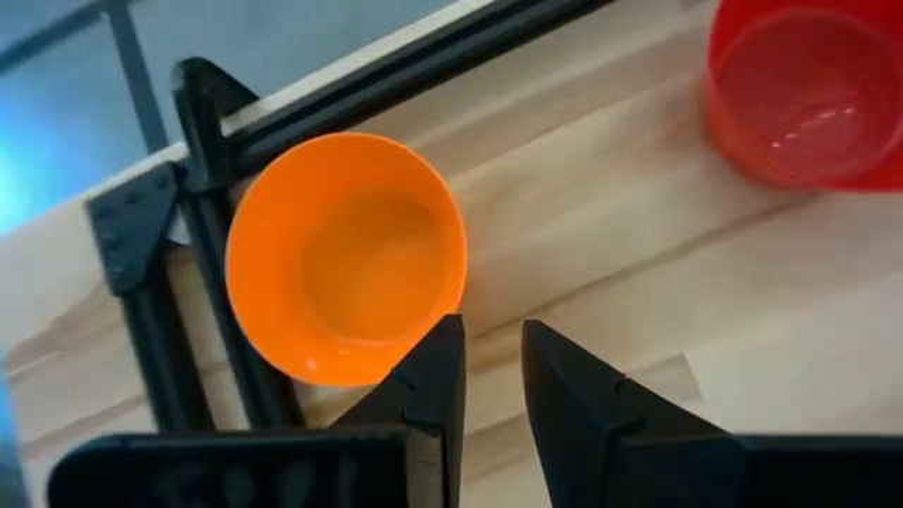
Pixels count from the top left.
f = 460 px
- how far is the hand from the orange bowl at (346,257) at the finger tips
Answer in centimetres. Roughly is fine.
- About 17 cm
